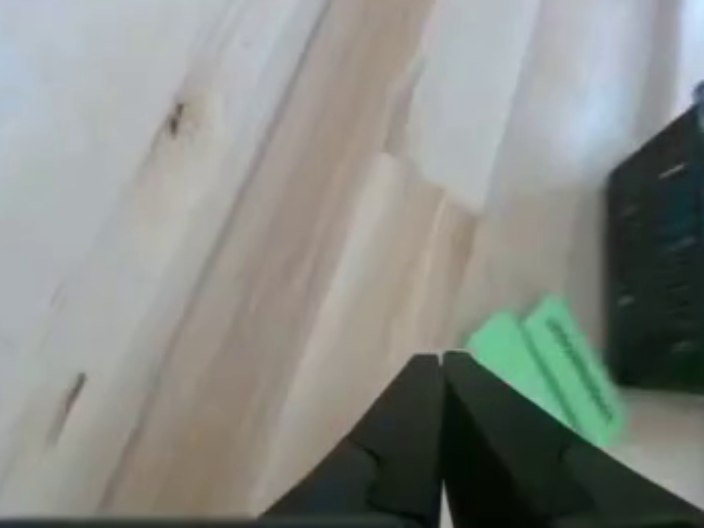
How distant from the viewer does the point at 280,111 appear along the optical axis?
0.651 feet

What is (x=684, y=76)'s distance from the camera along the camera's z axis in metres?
0.316

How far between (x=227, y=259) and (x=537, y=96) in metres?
0.147

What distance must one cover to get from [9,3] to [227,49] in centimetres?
5.6

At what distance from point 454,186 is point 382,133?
1.24 inches

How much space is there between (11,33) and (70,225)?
0.050 meters

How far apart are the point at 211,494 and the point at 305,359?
0.042m

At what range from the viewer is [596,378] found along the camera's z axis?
8.90 inches

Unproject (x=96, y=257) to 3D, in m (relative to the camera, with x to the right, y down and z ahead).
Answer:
(-0.062, -0.001, 0.164)

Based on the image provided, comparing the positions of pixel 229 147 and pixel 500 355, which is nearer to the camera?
pixel 229 147

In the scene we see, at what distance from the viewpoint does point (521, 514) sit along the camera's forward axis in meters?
0.063

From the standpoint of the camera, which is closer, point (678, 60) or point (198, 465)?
point (198, 465)

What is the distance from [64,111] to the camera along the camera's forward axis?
16.7 centimetres

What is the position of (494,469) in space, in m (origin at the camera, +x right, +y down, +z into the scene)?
(0.016, 0.022, 0.071)

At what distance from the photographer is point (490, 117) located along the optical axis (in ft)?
0.793

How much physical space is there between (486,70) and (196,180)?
0.407 feet

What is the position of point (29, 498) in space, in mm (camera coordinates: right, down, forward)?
(-70, 51, 146)

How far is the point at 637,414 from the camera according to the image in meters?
0.248

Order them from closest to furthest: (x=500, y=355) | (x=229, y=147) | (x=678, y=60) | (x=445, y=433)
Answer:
(x=445, y=433) < (x=229, y=147) < (x=500, y=355) < (x=678, y=60)

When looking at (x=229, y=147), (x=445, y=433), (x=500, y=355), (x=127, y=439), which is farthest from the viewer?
(x=500, y=355)

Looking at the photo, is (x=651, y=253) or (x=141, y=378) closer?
(x=141, y=378)

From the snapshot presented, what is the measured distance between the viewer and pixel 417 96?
0.227 m

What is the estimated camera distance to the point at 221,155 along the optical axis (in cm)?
18.6
